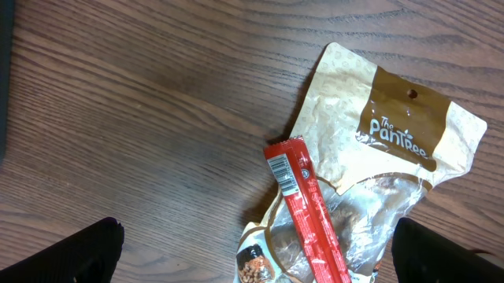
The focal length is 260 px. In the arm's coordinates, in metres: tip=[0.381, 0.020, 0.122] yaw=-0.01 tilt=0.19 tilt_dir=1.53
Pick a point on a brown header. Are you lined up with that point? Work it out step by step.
Brown header: pixel (403, 116)
Where the gripper would land: (251, 142)
Offset right in the image ≈ 0.116 m
Offset up in the image ≈ 0.027 m
Image right, in the arm's axes = (cos(yaw), sin(yaw)) = (cos(-0.01), sin(-0.01)) = (1.000, -0.010)
Image up, in the arm's axes = (-sin(yaw), cos(yaw)) = (0.010, 1.000)
Move = offset right × image right + offset up × image up = 0.116 × (1.000, -0.010) + 0.027 × (0.010, 1.000) = (0.116, 0.026) m
New position = tip + move = (0.381, 0.020) + (0.116, 0.026) = (0.497, 0.046) m
Distance to move = √(0.116² + 0.026²) = 0.119 m
Lined up (within 0.02 m)? 0.119 ≥ 0.02, so no
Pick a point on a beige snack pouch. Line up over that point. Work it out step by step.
Beige snack pouch: pixel (392, 137)
Where the gripper would land: (251, 142)
Offset right in the image ≈ 0.107 m
Offset up in the image ≈ 0.012 m
Image right, in the arm's axes = (cos(yaw), sin(yaw)) = (cos(-0.01), sin(-0.01)) = (1.000, -0.010)
Image up, in the arm's axes = (-sin(yaw), cos(yaw)) = (0.010, 1.000)
Move = offset right × image right + offset up × image up = 0.107 × (1.000, -0.010) + 0.012 × (0.010, 1.000) = (0.107, 0.011) m
New position = tip + move = (0.381, 0.020) + (0.107, 0.011) = (0.488, 0.031) m
Distance to move = √(0.107² + 0.011²) = 0.108 m
Already lined up (within 0.02 m)? 0.108 ≥ 0.02, so no
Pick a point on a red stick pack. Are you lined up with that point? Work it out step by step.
Red stick pack: pixel (287, 156)
Where the gripper would land: (251, 142)
Offset right in the image ≈ 0.029 m
Offset up in the image ≈ -0.006 m
Image right, in the arm's axes = (cos(yaw), sin(yaw)) = (cos(-0.01), sin(-0.01)) = (1.000, -0.010)
Image up, in the arm's axes = (-sin(yaw), cos(yaw)) = (0.010, 1.000)
Move = offset right × image right + offset up × image up = 0.029 × (1.000, -0.010) + (-0.006) × (0.010, 1.000) = (0.029, -0.006) m
New position = tip + move = (0.381, 0.020) + (0.029, -0.006) = (0.410, 0.014) m
Distance to move = √(0.029² + (-0.006)²) = 0.030 m
Lined up (within 0.02 m)? 0.030 ≥ 0.02, so no
